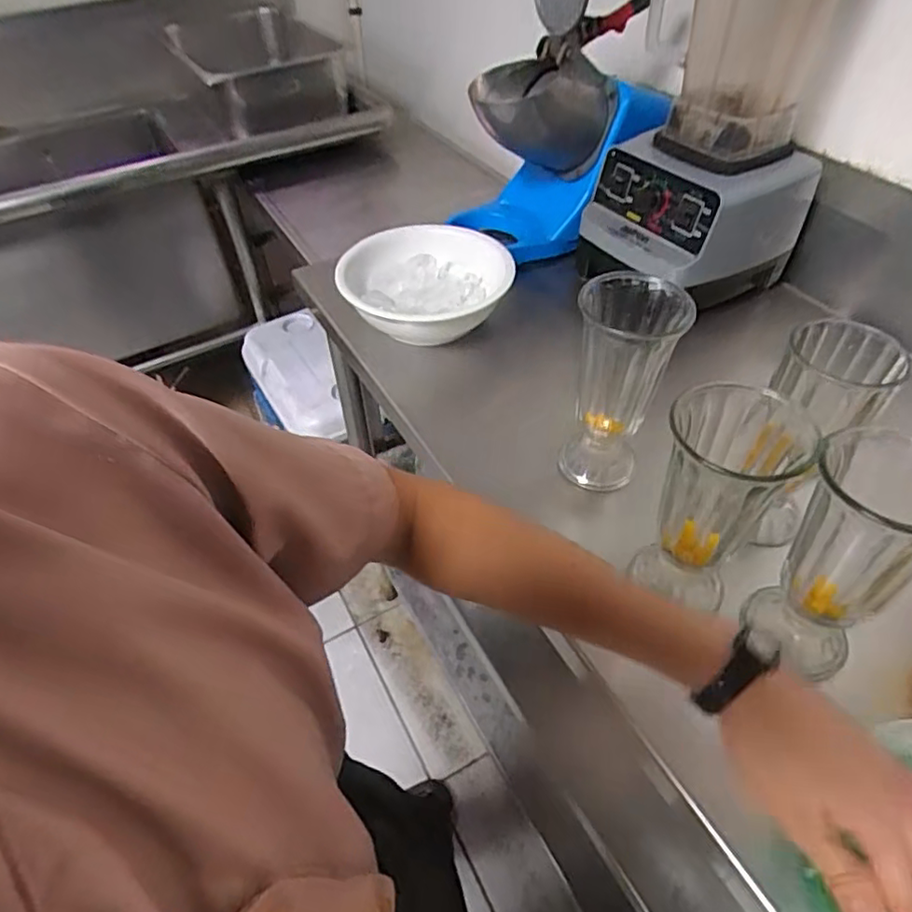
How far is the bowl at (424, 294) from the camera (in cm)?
75.6
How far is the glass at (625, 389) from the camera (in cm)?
53.8
